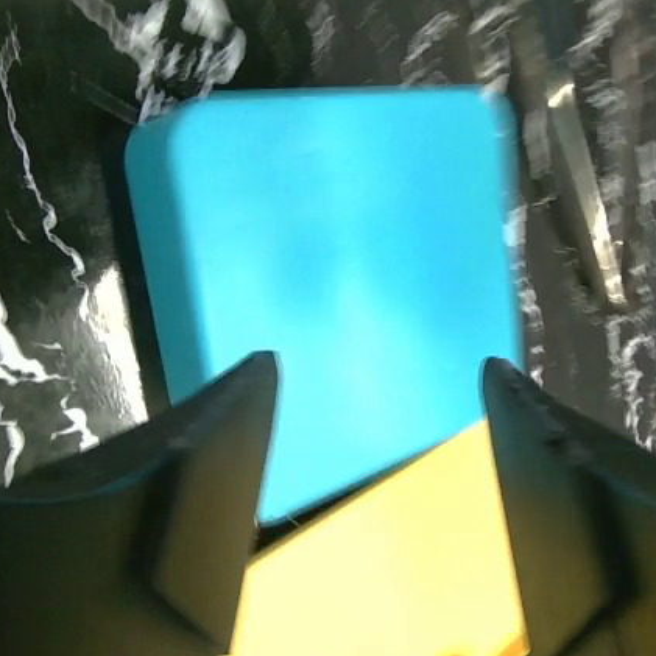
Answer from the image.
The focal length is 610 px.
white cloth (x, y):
not visible
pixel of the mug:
not in the image
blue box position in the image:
(331,268)
